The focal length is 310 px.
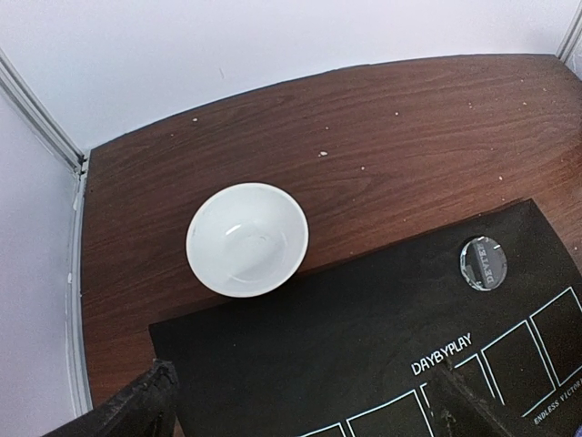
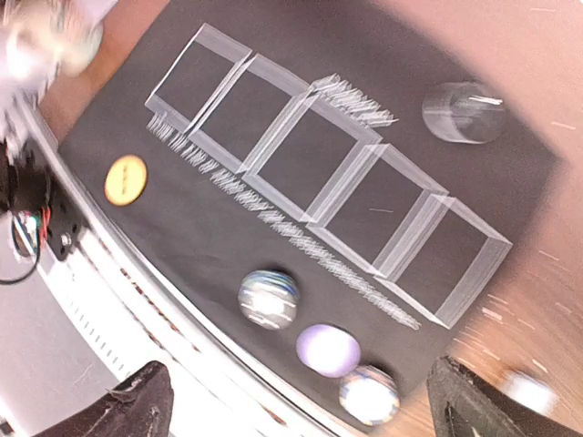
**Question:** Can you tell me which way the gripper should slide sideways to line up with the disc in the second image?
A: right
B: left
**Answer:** B

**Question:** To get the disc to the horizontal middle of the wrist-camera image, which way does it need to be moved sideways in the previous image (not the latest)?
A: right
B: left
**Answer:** B

